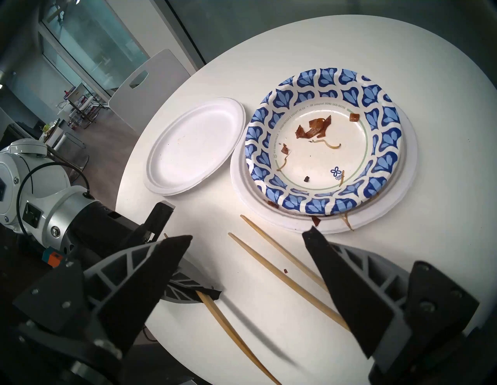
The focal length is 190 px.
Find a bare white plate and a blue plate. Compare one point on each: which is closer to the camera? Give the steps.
Bare white plate: at (194, 146), depth ≈ 40.0 cm
Blue plate: at (320, 142), depth ≈ 24.7 cm
Comparison: 24.7 < 40.0
Closer to the camera: blue plate
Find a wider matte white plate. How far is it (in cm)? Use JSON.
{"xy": [376, 215], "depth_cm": 18.0}
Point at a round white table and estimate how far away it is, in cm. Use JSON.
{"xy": [269, 48], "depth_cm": 50.9}
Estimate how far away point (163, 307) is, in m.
0.25
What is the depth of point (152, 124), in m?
0.55
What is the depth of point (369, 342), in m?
0.05
